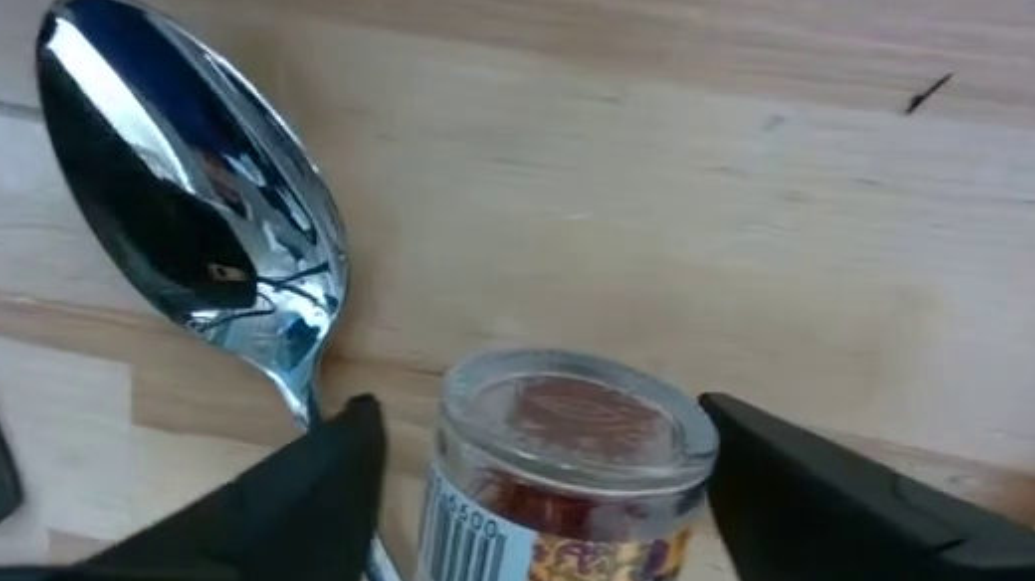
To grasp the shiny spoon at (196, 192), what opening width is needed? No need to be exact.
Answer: Somewhere near 0.04 metres.
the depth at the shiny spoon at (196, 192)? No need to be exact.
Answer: Roughly 0.09 metres from the viewpoint.
